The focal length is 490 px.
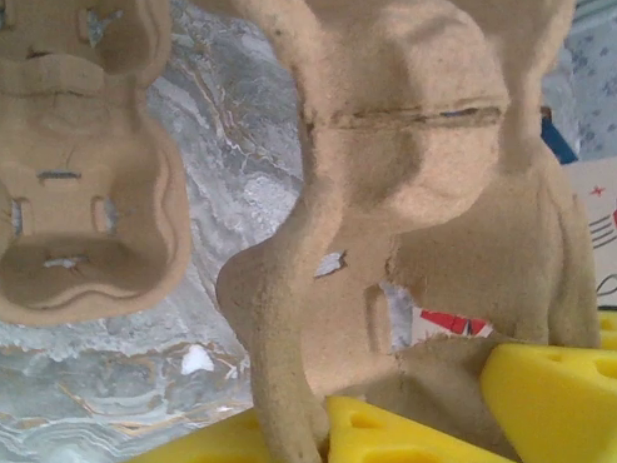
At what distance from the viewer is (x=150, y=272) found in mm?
253

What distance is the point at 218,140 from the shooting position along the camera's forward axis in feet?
1.069

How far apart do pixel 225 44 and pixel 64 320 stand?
21.2cm

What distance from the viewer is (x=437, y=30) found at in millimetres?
78

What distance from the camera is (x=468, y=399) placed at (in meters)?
0.126

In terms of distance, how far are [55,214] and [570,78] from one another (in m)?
0.683

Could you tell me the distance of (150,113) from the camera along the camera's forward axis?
0.299 metres

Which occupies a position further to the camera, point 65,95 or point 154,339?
point 154,339

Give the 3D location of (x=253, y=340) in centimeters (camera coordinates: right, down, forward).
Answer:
(-0.9, 1.7, 7.6)

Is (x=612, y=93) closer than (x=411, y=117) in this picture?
No

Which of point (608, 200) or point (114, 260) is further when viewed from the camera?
point (608, 200)

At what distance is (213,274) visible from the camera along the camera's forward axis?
31.4 centimetres

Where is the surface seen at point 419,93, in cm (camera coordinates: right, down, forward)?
(1.7, -2.1, 7.4)

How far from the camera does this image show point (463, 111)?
8.0 cm

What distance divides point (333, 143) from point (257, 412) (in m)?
0.043

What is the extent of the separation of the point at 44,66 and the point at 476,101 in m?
0.214

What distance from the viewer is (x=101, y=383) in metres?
0.266
